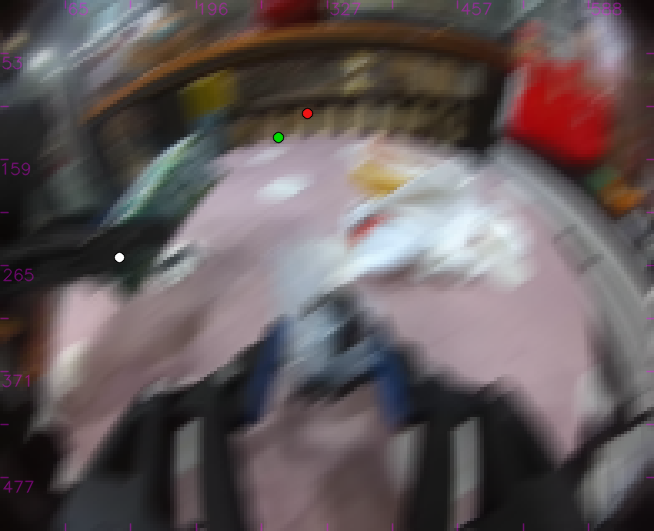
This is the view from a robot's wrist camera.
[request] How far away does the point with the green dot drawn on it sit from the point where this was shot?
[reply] 107.4 centimeters
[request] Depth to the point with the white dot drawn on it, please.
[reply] 12.1 centimeters
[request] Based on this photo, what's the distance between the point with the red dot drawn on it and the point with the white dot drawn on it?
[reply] 111.9 centimeters
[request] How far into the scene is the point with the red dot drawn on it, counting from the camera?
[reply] 100.3 centimeters
